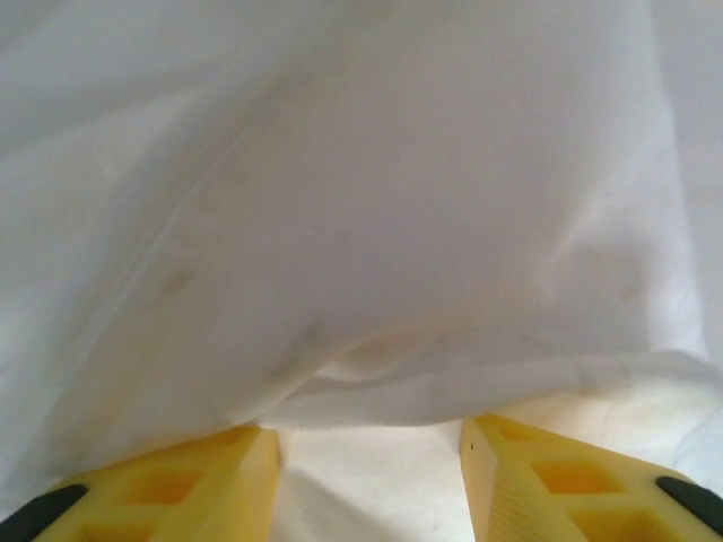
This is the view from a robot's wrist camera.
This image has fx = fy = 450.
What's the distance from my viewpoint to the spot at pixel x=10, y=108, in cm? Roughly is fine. about 7cm
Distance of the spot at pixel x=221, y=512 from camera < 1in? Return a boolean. false
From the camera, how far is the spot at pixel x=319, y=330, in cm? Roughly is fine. about 9cm
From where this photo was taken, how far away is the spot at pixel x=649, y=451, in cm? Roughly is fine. about 11cm
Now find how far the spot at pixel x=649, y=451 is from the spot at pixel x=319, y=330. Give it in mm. about 93mm
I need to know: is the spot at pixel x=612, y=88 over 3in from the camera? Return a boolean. true
